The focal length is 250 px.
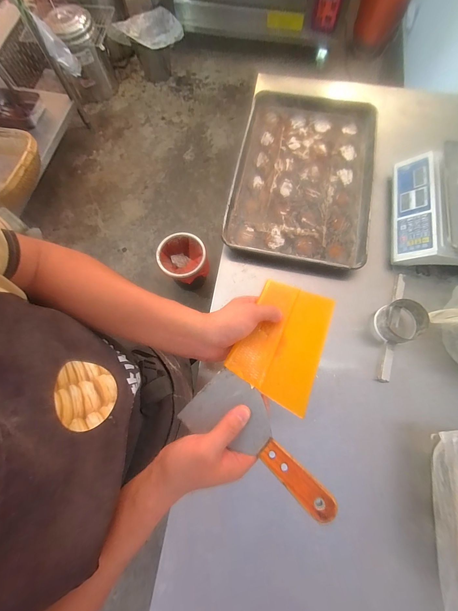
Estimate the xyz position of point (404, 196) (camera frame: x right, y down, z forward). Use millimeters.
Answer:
(508, -312, 730)

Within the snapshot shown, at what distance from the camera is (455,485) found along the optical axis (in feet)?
1.529

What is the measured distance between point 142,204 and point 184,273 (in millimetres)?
791

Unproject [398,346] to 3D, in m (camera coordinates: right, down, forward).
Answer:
(0.503, 0.122, 0.731)

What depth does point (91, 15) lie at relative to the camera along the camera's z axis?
6.233 ft

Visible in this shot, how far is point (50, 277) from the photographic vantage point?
33.3 cm

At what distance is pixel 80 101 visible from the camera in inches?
84.68

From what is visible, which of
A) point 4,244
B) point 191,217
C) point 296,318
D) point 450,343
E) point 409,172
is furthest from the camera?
point 191,217

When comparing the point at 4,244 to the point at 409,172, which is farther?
the point at 409,172

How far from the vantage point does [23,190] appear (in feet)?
4.839

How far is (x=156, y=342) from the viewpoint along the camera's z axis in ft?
1.104

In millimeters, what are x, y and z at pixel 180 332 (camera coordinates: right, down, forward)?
(-61, 36, 321)

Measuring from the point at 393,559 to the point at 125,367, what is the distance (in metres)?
0.712

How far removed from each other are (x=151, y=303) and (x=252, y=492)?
20.67 inches

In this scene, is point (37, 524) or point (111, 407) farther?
point (111, 407)

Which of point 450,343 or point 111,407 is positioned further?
point 450,343

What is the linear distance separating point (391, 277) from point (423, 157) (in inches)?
13.92

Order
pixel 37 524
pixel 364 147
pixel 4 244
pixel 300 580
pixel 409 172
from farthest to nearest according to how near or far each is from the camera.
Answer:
pixel 364 147
pixel 409 172
pixel 300 580
pixel 4 244
pixel 37 524

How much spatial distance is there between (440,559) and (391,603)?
14.3 centimetres

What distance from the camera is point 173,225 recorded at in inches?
68.53

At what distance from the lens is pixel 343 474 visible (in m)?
0.579

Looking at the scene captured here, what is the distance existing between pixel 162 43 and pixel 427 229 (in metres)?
2.344

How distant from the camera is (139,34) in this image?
6.131ft
